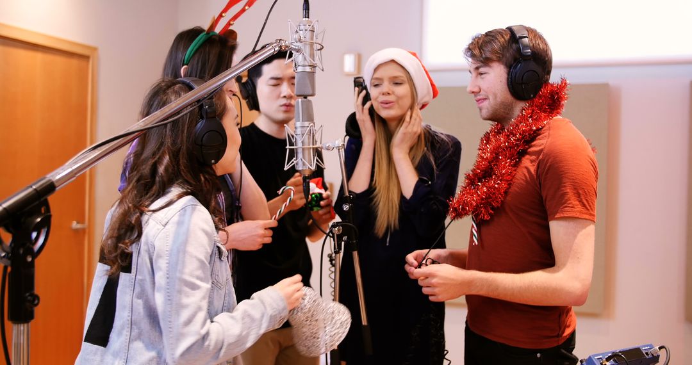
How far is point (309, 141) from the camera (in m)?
1.44
